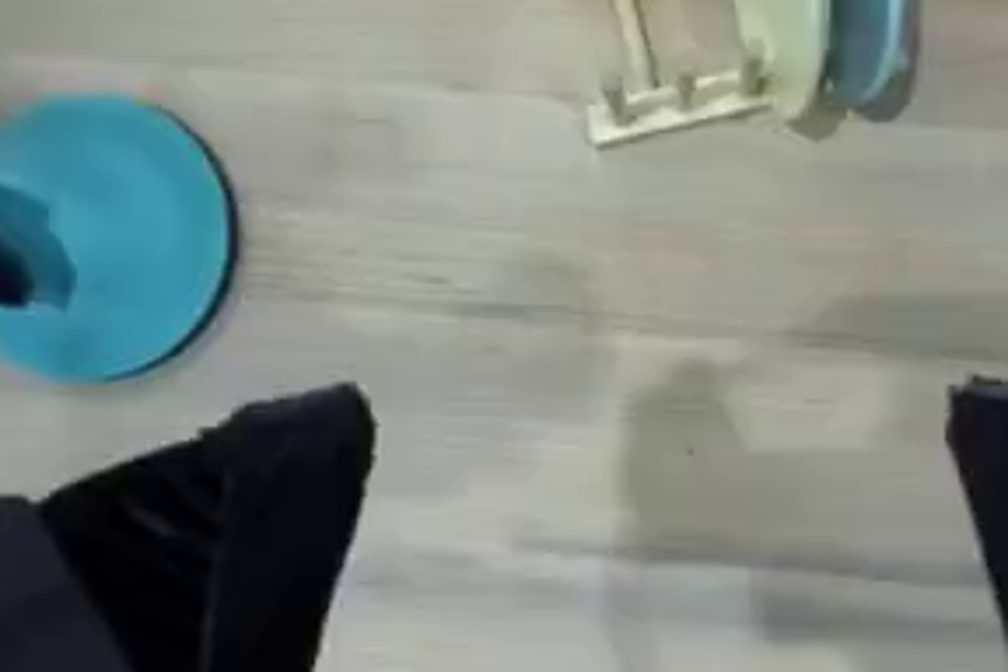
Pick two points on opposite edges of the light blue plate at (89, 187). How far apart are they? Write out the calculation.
Actual size ≈ 11.4 cm
Edges: (94, 96), (94, 379)
Apparent size = 379 − 96 = 283 px
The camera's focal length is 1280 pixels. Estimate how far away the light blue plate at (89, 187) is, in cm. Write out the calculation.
Distance = focal length × actual size ÷ apparent size = 1280 × 11.4 ÷ 283 = 51.6 cm
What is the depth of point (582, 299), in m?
0.509
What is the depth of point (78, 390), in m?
0.516
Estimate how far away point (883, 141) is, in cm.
50.6
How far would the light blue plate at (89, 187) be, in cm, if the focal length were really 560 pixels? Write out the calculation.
Distance = focal length × actual size ÷ apparent size = 560 × 11.4 ÷ 283 = 22.6 cm
